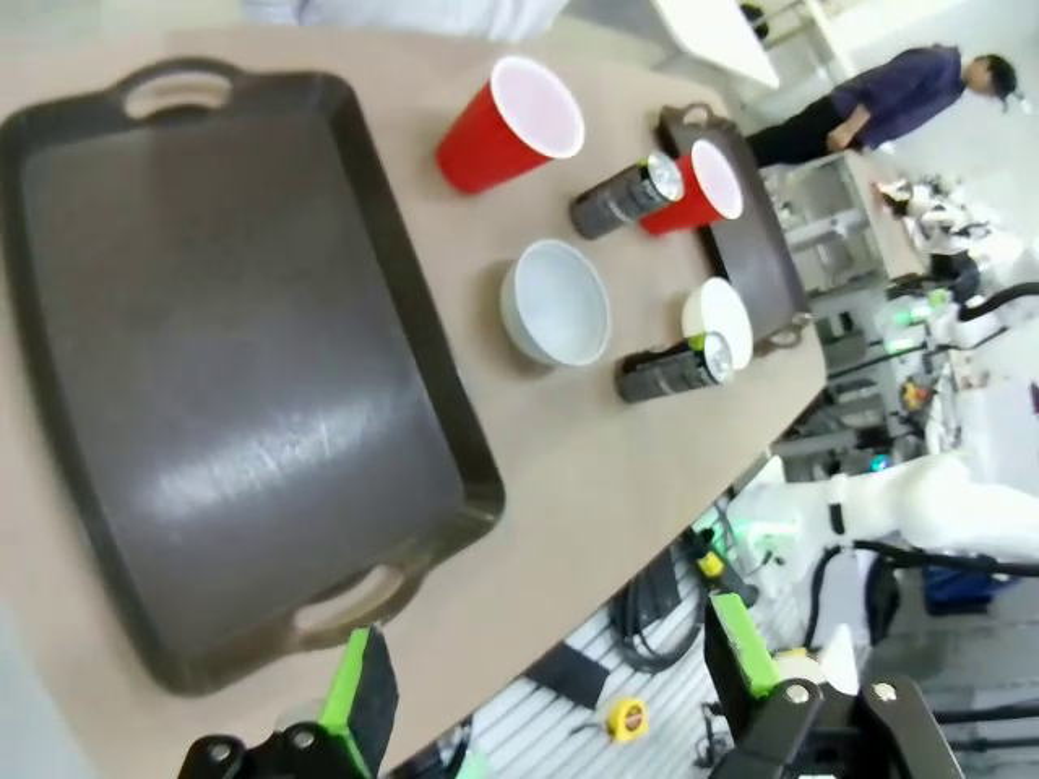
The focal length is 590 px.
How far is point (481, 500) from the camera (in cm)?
44.4
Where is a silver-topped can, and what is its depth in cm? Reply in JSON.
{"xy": [646, 185], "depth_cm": 52.0}
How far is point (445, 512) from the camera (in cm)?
43.5
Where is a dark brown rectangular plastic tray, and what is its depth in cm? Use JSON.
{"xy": [262, 421], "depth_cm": 35.4}
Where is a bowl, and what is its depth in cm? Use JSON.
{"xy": [554, 292], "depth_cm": 54.5}
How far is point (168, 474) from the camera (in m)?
0.307
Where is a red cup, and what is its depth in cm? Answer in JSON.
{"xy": [521, 122], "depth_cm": 43.7}
